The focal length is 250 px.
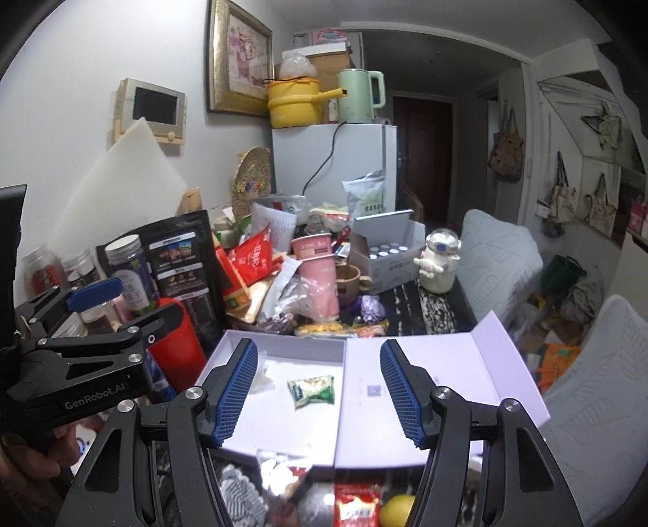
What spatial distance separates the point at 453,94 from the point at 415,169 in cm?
137.3

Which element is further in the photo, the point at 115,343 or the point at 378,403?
the point at 378,403

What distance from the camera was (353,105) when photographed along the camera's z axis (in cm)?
80.8

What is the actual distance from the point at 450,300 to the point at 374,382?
15.31 inches

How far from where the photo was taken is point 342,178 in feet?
3.118

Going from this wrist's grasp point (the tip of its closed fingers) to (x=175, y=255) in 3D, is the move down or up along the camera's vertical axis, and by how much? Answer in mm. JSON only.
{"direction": "up", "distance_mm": 73}

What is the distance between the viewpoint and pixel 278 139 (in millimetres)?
926

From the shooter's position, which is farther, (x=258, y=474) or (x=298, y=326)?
(x=298, y=326)

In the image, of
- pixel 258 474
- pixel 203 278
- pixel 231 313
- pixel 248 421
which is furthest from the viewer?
pixel 231 313

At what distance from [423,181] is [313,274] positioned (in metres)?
3.580

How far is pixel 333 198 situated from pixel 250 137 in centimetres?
44.3

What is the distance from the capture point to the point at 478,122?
7.252 feet

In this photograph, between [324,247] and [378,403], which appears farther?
[324,247]

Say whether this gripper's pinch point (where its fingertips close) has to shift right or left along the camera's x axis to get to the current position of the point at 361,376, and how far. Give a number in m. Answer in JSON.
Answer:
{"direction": "right", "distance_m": 0.060}

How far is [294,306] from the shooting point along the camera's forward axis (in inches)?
16.70

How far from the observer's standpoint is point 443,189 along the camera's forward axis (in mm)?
3304

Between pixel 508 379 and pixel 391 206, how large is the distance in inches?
30.37

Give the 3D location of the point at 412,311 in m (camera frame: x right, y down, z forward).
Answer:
(0.224, 0.082, 0.562)

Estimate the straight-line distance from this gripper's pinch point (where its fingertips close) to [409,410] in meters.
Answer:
0.063

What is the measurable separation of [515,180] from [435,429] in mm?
2277

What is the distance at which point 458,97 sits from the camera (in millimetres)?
2463

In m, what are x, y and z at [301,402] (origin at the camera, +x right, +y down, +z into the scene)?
(-0.026, 0.196, 0.354)

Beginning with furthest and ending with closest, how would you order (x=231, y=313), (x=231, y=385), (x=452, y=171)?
(x=452, y=171), (x=231, y=313), (x=231, y=385)

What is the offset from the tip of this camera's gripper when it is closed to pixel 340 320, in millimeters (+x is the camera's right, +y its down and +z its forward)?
(47, 61, 418)

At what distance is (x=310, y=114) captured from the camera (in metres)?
0.845

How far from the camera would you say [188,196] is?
1.248 feet

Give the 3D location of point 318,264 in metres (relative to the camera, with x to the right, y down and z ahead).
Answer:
(-0.002, -0.023, 0.488)
